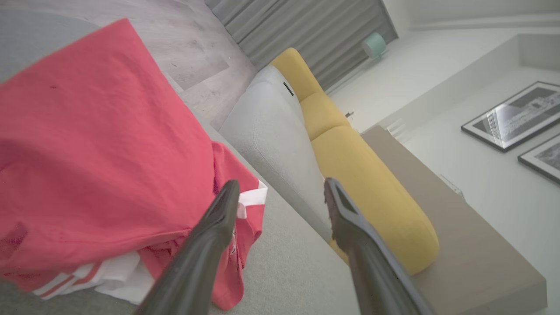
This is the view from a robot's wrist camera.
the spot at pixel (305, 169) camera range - 3 feet
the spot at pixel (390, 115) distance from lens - 6 feet
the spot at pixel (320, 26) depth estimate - 11 feet
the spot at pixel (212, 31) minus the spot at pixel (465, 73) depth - 2 feet
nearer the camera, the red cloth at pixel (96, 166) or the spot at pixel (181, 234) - the red cloth at pixel (96, 166)
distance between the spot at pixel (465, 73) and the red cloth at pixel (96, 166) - 8 feet
